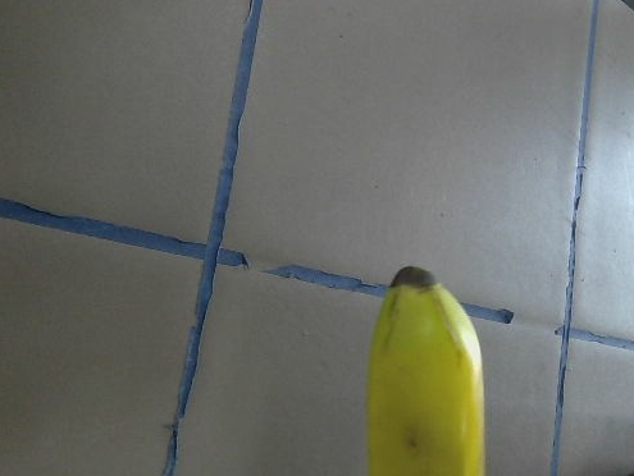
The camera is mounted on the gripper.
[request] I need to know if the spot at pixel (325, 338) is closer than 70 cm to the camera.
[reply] yes
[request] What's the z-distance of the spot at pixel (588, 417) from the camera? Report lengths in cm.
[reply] 61.1 cm
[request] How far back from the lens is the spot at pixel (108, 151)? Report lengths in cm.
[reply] 35.8 cm
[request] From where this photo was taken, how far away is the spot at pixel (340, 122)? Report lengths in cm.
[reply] 45.4 cm
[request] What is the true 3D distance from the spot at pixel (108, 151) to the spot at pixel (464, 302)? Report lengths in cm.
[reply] 31.7 cm
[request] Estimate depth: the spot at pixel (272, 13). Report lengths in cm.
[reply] 42.6 cm
